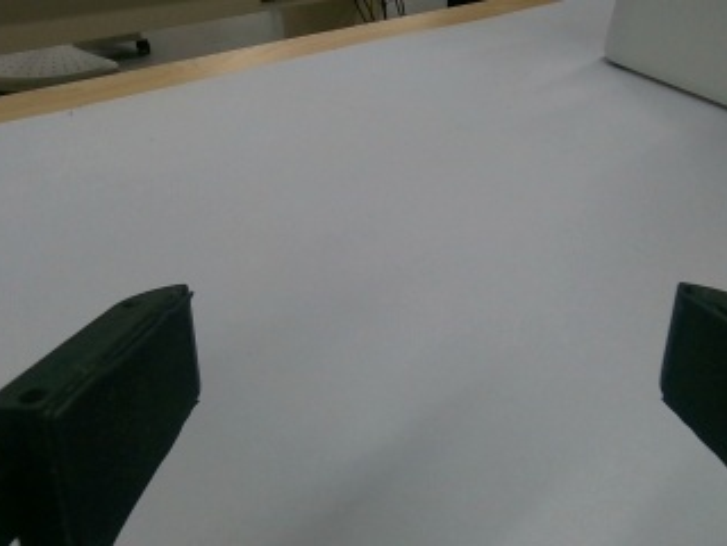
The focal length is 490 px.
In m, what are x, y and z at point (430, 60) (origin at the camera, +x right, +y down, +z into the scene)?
(0.056, -0.178, 0.410)

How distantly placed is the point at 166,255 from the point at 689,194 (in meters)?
0.283

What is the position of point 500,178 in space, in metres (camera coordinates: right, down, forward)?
(0.079, -0.054, 0.282)

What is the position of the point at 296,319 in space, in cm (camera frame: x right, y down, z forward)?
(-2.7, 1.9, 20.3)

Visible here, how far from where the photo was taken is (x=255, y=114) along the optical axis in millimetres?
331

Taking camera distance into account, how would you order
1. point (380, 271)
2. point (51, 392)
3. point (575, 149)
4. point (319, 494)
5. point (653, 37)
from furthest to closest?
point (653, 37), point (575, 149), point (380, 271), point (319, 494), point (51, 392)

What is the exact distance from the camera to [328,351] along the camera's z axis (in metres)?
0.191

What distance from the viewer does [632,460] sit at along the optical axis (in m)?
0.160

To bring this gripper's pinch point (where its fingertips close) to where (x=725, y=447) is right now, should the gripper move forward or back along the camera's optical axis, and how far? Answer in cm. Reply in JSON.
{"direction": "back", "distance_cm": 3.5}

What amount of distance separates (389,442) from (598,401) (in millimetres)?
79

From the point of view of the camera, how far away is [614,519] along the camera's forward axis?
0.147 m

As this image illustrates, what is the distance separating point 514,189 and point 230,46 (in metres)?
2.088

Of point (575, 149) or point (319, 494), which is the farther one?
point (575, 149)

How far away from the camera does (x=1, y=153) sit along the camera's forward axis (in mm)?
288

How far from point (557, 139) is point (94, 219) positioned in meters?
0.276

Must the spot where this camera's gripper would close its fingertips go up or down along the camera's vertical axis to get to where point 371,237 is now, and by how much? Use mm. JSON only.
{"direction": "up", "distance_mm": 25}

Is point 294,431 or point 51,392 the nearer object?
point 51,392

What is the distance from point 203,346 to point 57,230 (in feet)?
0.359

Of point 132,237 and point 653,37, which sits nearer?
point 132,237

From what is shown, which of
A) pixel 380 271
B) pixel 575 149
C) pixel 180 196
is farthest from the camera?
pixel 575 149

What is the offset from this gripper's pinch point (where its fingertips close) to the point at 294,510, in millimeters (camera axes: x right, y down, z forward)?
(-34, 64, 35)

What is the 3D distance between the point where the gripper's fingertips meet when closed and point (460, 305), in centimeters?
10.0

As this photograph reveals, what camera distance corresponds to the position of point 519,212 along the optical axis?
25.8 centimetres

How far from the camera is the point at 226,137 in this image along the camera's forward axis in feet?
1.011

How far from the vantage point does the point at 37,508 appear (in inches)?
2.34

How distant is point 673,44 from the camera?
0.365 m

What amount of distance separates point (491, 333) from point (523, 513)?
7.1 centimetres
